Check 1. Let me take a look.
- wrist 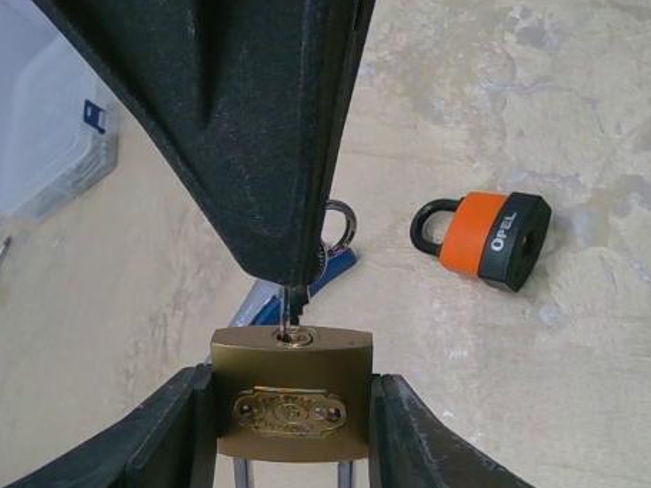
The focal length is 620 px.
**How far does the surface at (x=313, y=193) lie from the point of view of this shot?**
Approximately 119 millimetres.

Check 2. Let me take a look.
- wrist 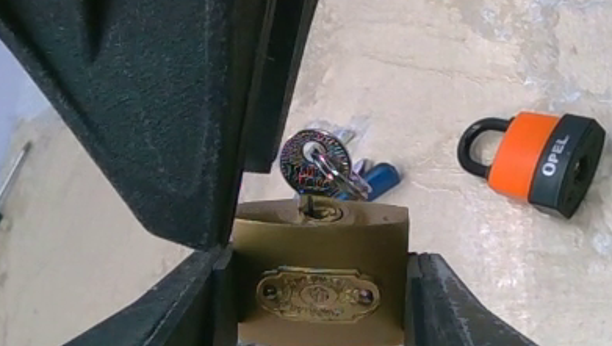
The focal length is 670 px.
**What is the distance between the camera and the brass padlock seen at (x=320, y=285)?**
Approximately 137 millimetres.

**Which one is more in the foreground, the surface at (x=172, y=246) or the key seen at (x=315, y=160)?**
The key seen at (x=315, y=160).

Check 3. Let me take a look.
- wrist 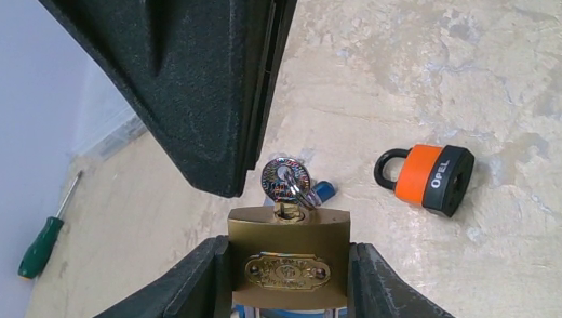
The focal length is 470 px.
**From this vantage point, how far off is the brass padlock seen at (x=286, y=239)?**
Approximately 134 millimetres.

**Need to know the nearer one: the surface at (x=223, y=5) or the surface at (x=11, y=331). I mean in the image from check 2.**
The surface at (x=223, y=5).

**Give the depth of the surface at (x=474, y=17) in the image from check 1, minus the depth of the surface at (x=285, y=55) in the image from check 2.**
260 millimetres.

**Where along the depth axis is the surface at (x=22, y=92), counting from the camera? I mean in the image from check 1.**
Approximately 682 millimetres.

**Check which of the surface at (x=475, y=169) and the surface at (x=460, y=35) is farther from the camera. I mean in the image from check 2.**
The surface at (x=460, y=35).

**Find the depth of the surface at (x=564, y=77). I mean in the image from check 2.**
Approximately 332 millimetres.

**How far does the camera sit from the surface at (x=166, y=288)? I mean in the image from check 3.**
Approximately 101 millimetres.

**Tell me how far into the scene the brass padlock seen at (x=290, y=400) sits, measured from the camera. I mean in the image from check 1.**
Approximately 133 millimetres.

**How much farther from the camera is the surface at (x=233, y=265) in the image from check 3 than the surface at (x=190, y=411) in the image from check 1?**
24 millimetres.

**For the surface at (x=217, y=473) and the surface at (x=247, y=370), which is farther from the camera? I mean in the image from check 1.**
The surface at (x=217, y=473).

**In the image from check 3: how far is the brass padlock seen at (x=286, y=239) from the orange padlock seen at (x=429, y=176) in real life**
Approximately 192 millimetres.

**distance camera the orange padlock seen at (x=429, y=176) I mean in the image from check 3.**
Approximately 299 millimetres.

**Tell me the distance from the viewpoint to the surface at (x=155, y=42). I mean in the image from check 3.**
Approximately 104 millimetres.

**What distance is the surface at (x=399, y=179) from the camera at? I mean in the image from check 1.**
Approximately 372 millimetres.

